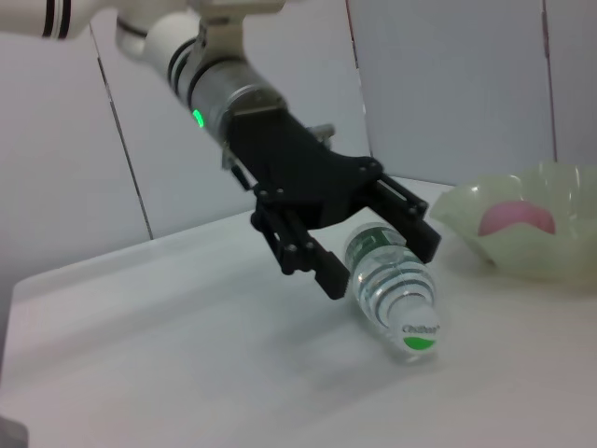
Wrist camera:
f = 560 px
- Depth estimate for the point at (x=260, y=161), please. Answer in centimeters. A rough figure will do. Number only.
= 36
- Kindly provide the distance between the point at (x=422, y=372) and the point at (x=473, y=100). Answer in centimeters. A rough figure will do. Number only.
= 47
- Is the point at (x=30, y=390) more remote from the camera than the point at (x=422, y=372)? (Y/N)
= Y
